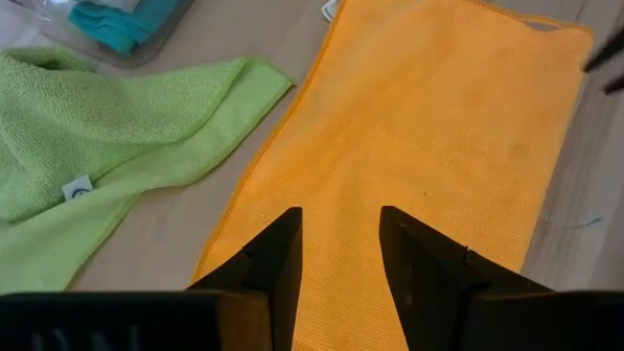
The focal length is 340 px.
1. As the image shows it, is the green towel at column 106, row 141 left or right of the orange towel at column 428, row 132? Format: JSON
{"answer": "left"}
2. If the gripper moves 30 cm straight forward, do its fingertips undershoot the position level with the green towel at column 106, row 141? Format: JSON
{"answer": false}
